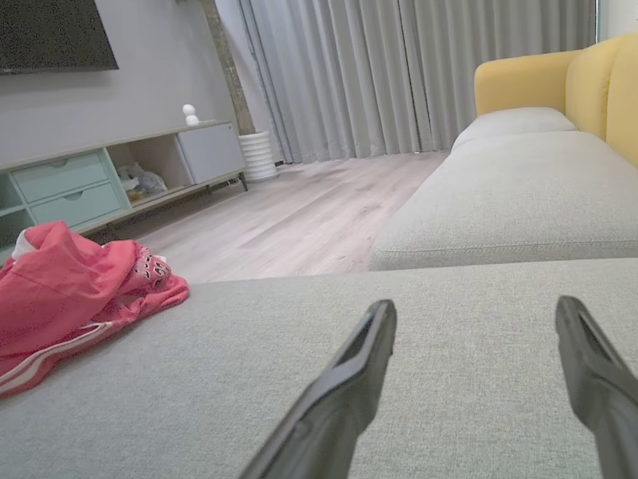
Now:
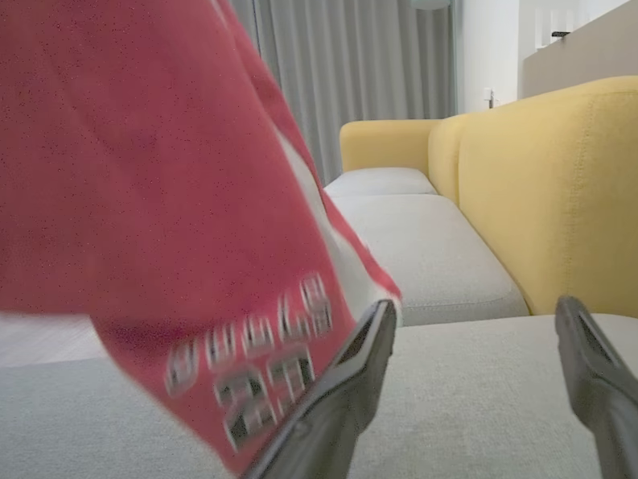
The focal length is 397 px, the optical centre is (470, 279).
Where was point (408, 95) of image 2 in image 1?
[543, 30]
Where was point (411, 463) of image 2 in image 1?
hidden
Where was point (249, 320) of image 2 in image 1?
moved
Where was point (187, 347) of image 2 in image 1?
moved
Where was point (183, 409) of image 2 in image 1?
moved
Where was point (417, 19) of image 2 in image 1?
out of view
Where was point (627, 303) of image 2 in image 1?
out of view
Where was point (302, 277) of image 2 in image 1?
moved
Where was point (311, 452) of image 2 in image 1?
on the gripper
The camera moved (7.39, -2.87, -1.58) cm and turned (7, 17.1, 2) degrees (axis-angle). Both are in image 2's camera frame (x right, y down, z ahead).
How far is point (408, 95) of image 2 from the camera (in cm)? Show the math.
Match in image 1: (543, 30)
Lens distortion: small
Without the rotation = (543, 30) rotated by (-7, -17.1, -2) degrees = (415, 94)
Parallax in x = 415 - 408 = 7 px, too small to triangulate
Estimated depth: about 340.7 cm
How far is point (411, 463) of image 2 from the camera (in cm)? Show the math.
Match in image 1: hidden, so can't triangulate
Estimated depth: about 27.6 cm
